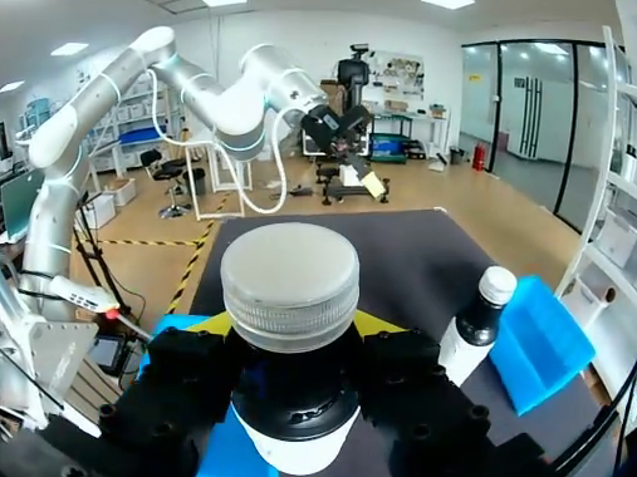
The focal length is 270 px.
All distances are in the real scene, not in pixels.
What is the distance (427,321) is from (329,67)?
14.417 feet

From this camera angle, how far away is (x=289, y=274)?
0.077 metres

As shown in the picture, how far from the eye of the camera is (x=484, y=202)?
9.018ft

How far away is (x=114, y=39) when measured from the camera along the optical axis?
253.3 cm

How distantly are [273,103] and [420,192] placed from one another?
2.827m

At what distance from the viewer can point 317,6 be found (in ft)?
9.898

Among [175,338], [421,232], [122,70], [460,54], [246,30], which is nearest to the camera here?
[175,338]

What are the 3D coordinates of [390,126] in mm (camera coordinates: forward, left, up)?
(4078, -1226, 1867)

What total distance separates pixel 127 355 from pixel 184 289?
79.9cm

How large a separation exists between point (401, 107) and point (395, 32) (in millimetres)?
1421

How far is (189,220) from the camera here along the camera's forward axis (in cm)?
230.3

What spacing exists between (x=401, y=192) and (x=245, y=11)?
3.746 m

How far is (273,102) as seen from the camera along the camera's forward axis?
0.442 m

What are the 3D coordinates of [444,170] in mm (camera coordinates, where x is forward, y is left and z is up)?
(3755, -1988, 1037)

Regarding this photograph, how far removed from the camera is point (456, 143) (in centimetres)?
462.1

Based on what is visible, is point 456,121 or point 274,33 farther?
point 456,121

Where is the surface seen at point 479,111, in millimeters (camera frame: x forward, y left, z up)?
(3778, -2972, 2230)

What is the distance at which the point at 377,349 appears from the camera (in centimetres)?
7.7

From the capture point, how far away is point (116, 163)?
2.720 metres

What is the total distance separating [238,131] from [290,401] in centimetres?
46.9

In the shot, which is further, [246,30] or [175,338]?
[246,30]

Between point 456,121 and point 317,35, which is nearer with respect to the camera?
point 317,35

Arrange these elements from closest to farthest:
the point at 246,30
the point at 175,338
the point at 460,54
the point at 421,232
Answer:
the point at 175,338
the point at 421,232
the point at 246,30
the point at 460,54
